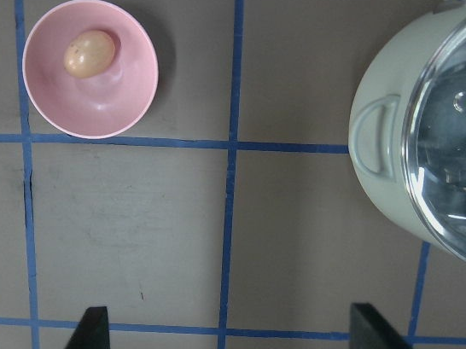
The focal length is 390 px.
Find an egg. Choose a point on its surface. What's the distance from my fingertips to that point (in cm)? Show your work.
Where the fingertips would meet: at (225, 314), depth ~ 16.0 cm
Egg: at (89, 54), depth ~ 41.7 cm
Forward = object depth - fingertip depth = 41.7 - 16.0 = 25.7 cm
Right of the fingertips ~ -12.5 cm
Down from the fingertips ~ -18.2 cm
Distance = sqrt(forward**2 + right**2 + down**2) = sqrt(25.7**2 + (-12.5)**2 + (-18.2)**2) = 33.9 cm
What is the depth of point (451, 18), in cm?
35.1
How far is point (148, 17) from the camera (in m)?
0.43
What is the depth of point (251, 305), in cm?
49.3
